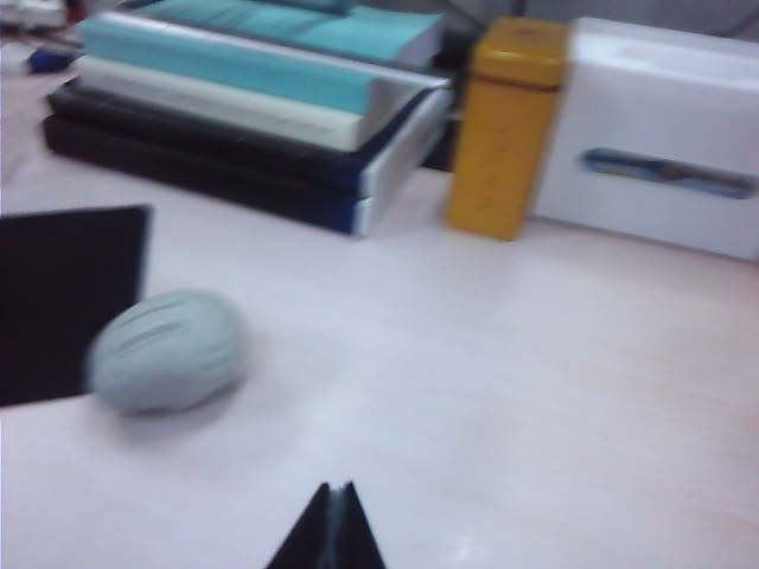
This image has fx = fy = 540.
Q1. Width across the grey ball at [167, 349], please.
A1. Approximately 7.2 centimeters.

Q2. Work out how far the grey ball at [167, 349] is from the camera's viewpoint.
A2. Approximately 24.6 centimeters.

